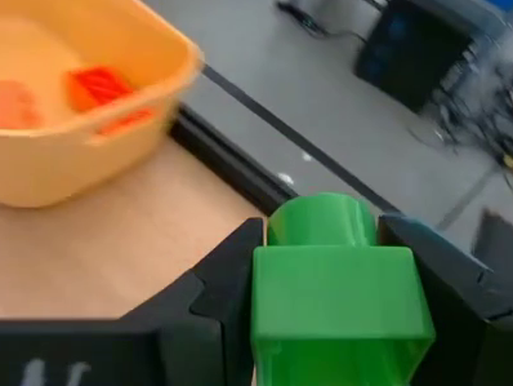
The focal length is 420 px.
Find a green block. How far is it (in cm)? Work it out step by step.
Position in the image: (342, 320)
Edge pixels: (253, 318), (429, 318)
Span in the image = 429 - 253 = 176 px
True span ≈ 3.1 cm
Distance from the camera = focal length * true span / span in the image = 420 * 3.1 / 176 = 7.4 cm
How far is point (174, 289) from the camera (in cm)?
6.7
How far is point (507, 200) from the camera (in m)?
1.96
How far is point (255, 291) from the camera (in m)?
0.07
